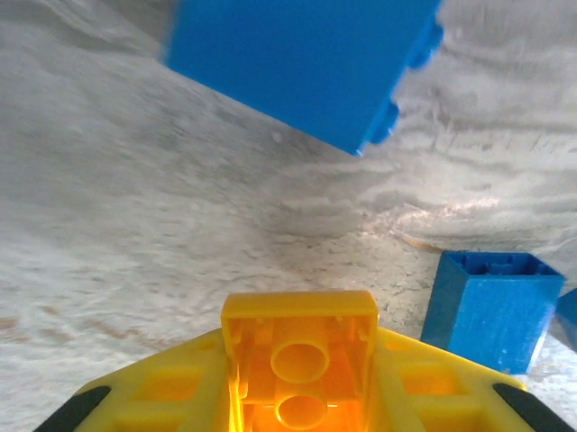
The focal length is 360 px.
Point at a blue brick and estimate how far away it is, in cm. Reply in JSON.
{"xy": [493, 301], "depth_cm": 10.5}
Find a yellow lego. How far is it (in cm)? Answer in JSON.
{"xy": [295, 360], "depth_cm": 8.2}
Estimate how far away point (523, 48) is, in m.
0.09
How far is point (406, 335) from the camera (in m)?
0.12
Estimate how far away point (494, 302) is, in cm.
10.5
